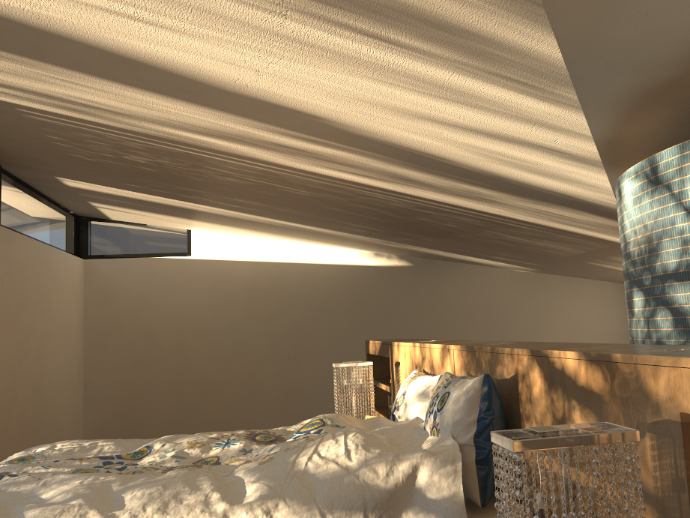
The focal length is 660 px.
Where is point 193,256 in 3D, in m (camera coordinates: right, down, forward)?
(-1.68, -0.03, 7.50)

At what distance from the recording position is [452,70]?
2563mm

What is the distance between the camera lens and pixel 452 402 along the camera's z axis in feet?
7.25

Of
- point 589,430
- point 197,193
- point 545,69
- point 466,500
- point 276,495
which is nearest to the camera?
point 589,430

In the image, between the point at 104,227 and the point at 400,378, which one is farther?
the point at 104,227

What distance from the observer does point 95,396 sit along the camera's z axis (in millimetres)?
7224

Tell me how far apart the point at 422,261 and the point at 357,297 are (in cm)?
89

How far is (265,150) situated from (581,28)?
2.26 m

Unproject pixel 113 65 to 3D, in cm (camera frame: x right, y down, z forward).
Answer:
(-101, -85, 297)

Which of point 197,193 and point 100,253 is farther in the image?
point 100,253

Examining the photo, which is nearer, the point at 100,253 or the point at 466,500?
the point at 466,500

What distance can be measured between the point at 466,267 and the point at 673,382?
656 cm

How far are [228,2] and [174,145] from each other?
1995 millimetres

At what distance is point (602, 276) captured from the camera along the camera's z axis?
24.9ft

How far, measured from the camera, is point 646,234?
9.14 ft

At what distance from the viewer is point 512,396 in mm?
2231

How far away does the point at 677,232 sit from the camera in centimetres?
256

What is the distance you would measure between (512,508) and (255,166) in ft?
11.7

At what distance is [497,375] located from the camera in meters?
2.38

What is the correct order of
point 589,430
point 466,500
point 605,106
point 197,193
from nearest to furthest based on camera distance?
point 589,430 → point 466,500 → point 605,106 → point 197,193

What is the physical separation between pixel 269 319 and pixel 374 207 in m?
2.72

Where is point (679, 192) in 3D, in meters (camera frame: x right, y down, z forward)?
(1.33, -0.26, 2.54)

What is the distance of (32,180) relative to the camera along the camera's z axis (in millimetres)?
5788
